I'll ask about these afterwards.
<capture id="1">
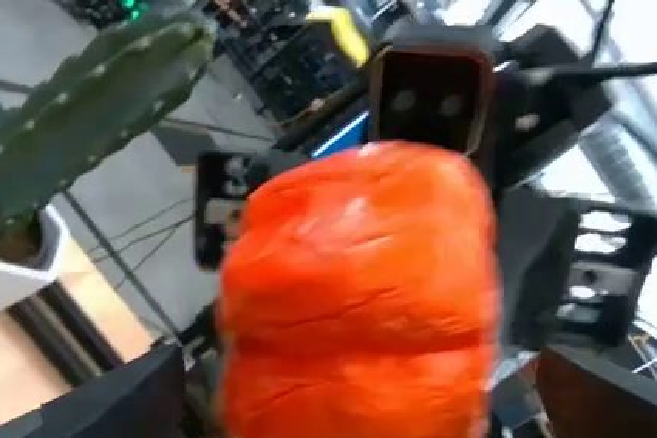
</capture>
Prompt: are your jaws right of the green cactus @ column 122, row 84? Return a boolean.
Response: True

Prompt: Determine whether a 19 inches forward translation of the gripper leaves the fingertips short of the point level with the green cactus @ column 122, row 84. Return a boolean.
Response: False

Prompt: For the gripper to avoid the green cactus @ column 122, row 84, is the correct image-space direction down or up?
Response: down

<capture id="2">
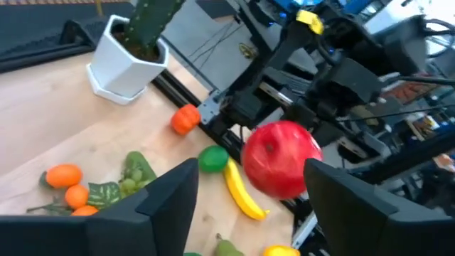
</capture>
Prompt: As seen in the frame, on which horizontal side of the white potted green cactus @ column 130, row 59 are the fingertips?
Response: right

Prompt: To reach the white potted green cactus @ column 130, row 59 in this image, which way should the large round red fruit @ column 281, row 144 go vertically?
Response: up

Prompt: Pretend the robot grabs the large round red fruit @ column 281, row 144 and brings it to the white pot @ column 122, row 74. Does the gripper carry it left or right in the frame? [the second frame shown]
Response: left

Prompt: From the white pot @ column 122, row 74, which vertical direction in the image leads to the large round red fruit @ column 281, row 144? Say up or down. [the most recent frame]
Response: down

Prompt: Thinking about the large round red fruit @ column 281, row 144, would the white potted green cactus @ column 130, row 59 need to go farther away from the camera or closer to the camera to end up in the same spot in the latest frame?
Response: closer

